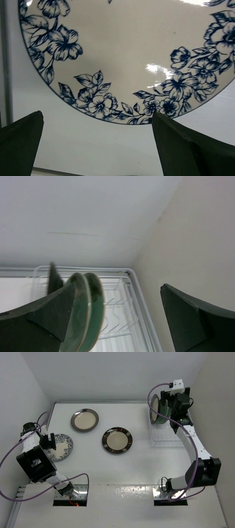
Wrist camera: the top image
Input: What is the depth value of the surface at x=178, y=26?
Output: Approximately 7.3 inches.
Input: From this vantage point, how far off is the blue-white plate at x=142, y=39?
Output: It's roughly 7.6 inches from the lens.
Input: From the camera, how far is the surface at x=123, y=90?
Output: Roughly 8.7 inches.
